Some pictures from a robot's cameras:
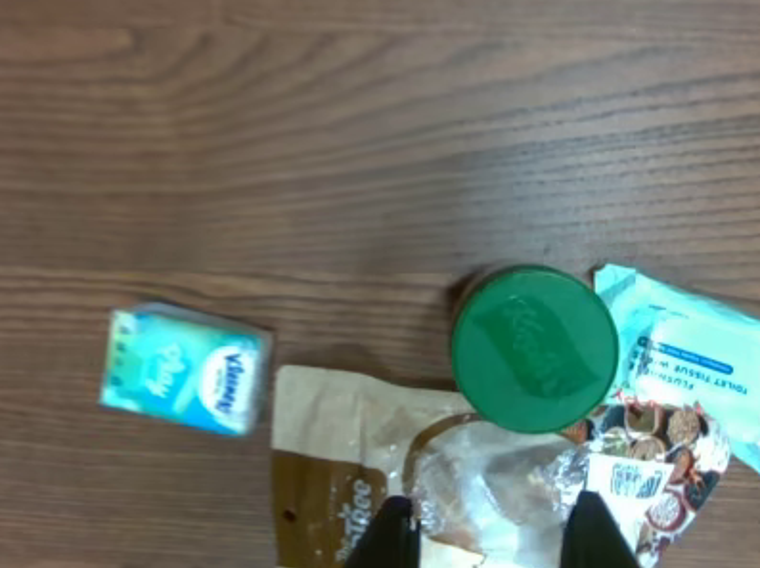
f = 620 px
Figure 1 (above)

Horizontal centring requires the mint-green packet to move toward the right.
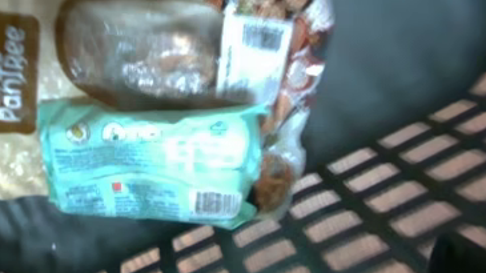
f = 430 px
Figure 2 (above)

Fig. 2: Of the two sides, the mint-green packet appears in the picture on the left.
